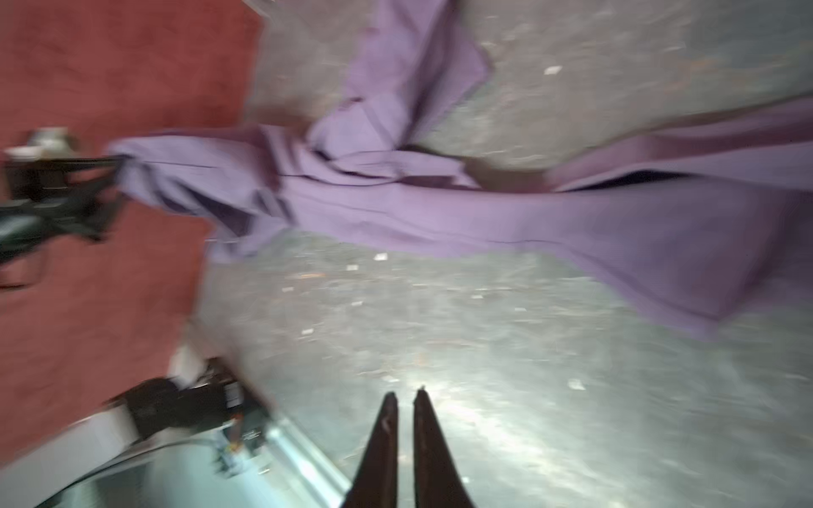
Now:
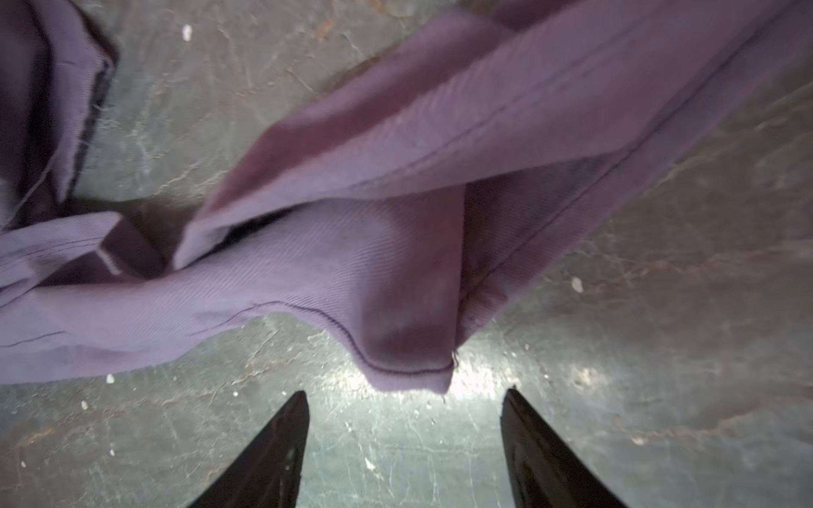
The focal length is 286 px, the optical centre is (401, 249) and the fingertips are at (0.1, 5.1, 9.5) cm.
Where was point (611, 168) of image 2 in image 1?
out of view
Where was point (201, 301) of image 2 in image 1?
[542, 218]
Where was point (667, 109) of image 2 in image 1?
out of view
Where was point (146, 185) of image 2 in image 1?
[473, 149]
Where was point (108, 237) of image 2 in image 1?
[460, 169]
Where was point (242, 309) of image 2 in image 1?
[536, 238]
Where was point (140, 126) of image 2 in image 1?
[487, 115]
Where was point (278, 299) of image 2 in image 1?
[565, 241]
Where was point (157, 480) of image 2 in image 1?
[382, 332]
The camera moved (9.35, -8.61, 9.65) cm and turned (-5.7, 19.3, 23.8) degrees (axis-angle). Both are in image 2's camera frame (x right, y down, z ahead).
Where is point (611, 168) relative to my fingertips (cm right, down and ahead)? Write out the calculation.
Same point in image 1: out of view, so can't triangulate
Depth ≈ 10.8 cm
Right of the camera ≈ 7.9 cm
Down from the camera ≈ -2.9 cm
Offset = (right, down, depth) − fingertips = (7.9, -2.9, 10.8) − (0.1, 5.1, 9.5) = (7.8, -8.0, 1.3) cm
Between the fingers? no
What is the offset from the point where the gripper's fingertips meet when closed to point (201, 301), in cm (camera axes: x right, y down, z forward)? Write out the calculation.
Same point in image 1: (542, 218)
Lens distortion: small
With the camera's turn undone = (542, 218) rotated by (5.7, -19.3, -23.8) degrees = (412, 161)
Shift in x = 412 − 201 = 211 px
Pixels from centre = 412 − 401 = 11 px
Depth = (focal length × move right − pixels from centre × move ahead) / shift = (286 × 9.35 − 11 × 9.65) / 211 = (2674.1 − 106.15) / 211 = 2567.95 / 211 = 12.2 cm
Right of the camera = (x − centre x) × depth / focal length = (201 − 401) × 12.2 / 286 = -8.5 cm
Down from the camera = (y − centre y) × depth / focal length = (301 − 249) × 12.2 / 286 = 2.2 cm
Offset = (right, down, depth) − fingertips = (-8.5, 2.2, 12.2) − (0.1, 5.1, 9.5) = (-8.6, -2.9, 2.7) cm
Between the fingers? no
